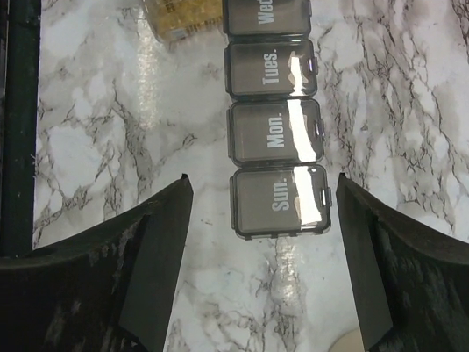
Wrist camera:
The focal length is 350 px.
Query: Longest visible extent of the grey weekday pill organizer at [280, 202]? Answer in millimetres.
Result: 42 millimetres, roughly.
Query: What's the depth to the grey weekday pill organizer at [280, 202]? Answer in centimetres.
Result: About 14 centimetres.
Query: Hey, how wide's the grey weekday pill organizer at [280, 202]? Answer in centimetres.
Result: The grey weekday pill organizer at [280, 202]: about 3 centimetres.
